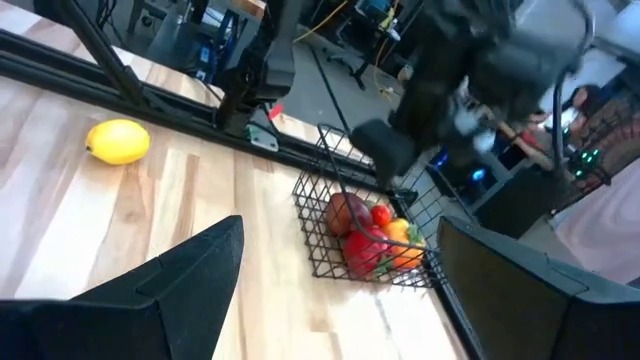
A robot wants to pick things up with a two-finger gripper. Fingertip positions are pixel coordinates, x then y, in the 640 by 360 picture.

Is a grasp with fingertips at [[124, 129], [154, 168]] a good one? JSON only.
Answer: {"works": true}

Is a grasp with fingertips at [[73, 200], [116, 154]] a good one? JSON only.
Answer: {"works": false, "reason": "finger_hits_object"}

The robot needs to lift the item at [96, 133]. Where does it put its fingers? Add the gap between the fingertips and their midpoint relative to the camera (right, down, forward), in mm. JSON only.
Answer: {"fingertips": [[84, 132], [147, 165]], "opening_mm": 78, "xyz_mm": [-240, -35, 385]}

